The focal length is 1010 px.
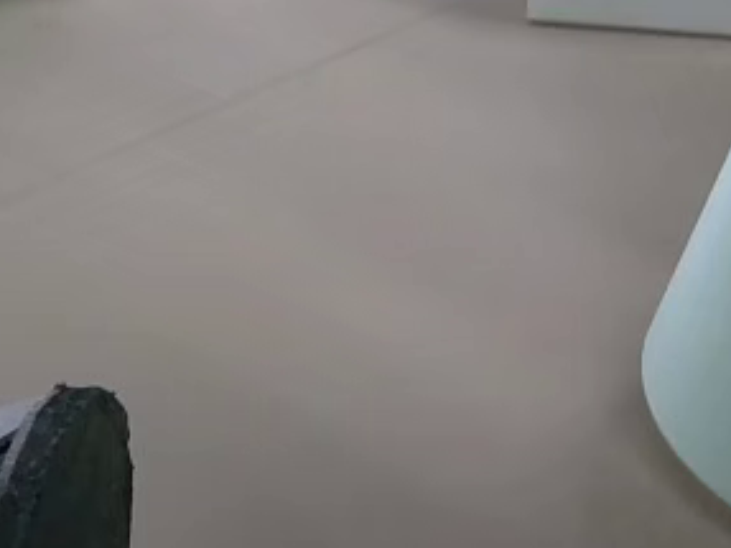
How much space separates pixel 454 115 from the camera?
12.47 inches

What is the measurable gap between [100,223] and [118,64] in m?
0.099

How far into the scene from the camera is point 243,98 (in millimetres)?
324

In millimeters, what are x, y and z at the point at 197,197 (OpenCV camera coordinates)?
(-45, -20, 274)

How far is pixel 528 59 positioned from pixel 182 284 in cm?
16.7

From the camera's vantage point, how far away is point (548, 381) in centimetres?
21.2

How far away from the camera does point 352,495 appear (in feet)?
0.605

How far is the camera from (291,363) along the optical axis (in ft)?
0.710

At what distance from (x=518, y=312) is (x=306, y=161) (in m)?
0.088

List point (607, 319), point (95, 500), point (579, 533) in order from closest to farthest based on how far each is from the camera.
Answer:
point (95, 500) → point (579, 533) → point (607, 319)

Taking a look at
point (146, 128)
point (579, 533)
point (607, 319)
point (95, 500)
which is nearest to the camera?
point (95, 500)

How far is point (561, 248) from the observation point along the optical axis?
0.838 feet

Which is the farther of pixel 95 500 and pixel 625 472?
pixel 625 472

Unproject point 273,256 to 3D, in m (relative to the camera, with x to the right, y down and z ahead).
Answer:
(-0.023, -0.004, 0.251)

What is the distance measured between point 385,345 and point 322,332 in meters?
0.015

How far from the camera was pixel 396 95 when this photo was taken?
32.6 centimetres

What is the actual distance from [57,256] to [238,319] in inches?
2.09

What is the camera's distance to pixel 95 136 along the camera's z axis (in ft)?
0.989

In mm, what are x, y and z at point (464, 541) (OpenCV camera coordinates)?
(18, 48, 176)

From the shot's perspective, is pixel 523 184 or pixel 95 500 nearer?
pixel 95 500

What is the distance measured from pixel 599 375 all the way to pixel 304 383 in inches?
2.50

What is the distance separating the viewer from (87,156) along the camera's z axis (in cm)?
29.1

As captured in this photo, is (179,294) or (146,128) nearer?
(179,294)
